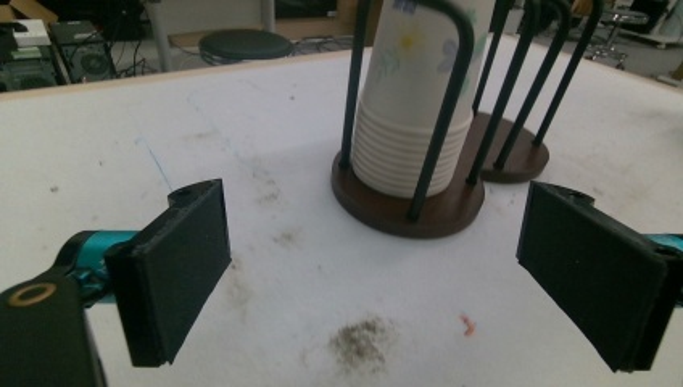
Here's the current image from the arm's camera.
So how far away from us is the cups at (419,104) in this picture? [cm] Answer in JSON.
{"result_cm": 19.0}

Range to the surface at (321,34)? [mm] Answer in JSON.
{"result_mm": 2670}

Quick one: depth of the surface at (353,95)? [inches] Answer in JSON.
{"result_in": 8.3}

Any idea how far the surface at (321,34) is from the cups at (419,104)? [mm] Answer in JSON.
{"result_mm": 2749}

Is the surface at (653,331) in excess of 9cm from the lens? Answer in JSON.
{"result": false}

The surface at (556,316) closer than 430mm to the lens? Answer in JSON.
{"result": true}

